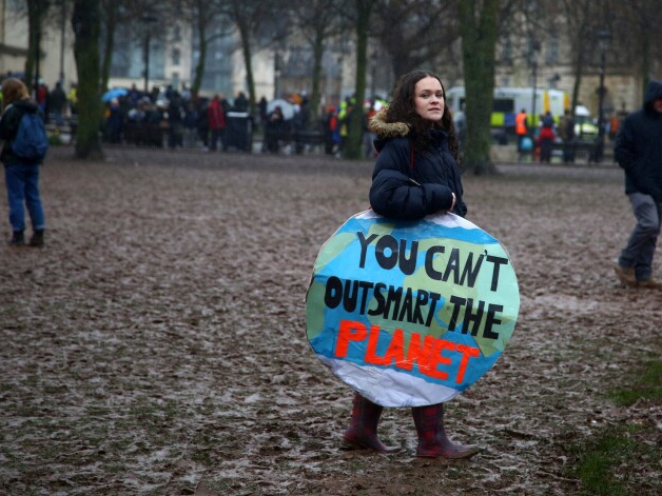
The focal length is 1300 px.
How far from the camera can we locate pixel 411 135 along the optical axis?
18.3 feet

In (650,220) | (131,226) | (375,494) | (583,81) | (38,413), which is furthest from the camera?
(583,81)

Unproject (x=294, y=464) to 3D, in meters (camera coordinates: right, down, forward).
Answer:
(-0.15, 0.92, 5.50)

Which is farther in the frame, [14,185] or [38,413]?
[14,185]

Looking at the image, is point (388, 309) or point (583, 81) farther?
point (583, 81)

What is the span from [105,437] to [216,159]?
102 feet

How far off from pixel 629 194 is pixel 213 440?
21.2 feet

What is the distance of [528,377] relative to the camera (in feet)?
24.7

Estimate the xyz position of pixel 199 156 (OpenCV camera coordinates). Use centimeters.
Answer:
(-385, -269, 3823)

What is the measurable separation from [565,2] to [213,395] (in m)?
25.3

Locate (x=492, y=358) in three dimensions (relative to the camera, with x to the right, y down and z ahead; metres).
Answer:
(0.66, 0.45, 5.35)

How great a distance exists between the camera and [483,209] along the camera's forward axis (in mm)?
20371

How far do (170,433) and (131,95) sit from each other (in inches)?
1638

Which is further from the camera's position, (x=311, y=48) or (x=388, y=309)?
(x=311, y=48)

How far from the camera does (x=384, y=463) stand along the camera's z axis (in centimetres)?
552

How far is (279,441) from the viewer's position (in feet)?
19.4

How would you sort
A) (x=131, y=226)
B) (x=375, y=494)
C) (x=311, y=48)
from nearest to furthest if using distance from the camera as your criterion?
(x=375, y=494)
(x=131, y=226)
(x=311, y=48)

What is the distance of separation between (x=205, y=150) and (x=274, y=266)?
31313 millimetres

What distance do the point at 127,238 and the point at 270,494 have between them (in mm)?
9967

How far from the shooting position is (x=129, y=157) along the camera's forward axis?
113 feet

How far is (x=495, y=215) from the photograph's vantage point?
19215mm

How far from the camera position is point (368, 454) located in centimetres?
568

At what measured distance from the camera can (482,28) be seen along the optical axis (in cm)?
2971
